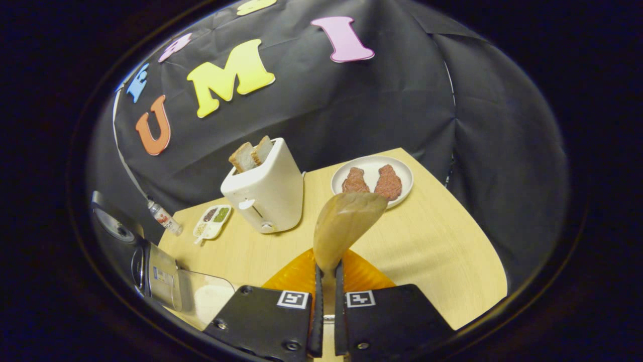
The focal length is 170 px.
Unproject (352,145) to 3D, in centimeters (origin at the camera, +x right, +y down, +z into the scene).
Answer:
(11.7, -17.8, 61.7)

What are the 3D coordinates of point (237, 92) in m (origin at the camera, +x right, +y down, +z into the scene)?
(-0.322, -0.393, 0.445)

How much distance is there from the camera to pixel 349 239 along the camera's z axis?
90 mm

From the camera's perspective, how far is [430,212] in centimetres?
27.1

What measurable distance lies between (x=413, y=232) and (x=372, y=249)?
0.09 m

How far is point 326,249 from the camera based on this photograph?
95 millimetres

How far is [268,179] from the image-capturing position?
276 mm

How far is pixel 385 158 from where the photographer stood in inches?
16.50

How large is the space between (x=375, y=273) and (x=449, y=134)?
872 millimetres

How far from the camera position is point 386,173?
38.1 centimetres

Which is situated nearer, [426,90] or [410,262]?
[410,262]

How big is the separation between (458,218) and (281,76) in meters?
0.70

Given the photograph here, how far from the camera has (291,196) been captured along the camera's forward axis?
336 mm

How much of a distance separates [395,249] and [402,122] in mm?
574

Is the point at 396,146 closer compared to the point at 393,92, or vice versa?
the point at 393,92

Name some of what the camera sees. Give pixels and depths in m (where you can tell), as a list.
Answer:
- wooden spoon (346, 223): 0.084 m
- clear container (201, 296)
- bottle (163, 216)
- white toaster (266, 193): 0.281 m
- small divided dish (213, 221): 0.434 m

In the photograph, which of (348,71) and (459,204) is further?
(348,71)

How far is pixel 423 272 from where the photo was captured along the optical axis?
7.20 inches
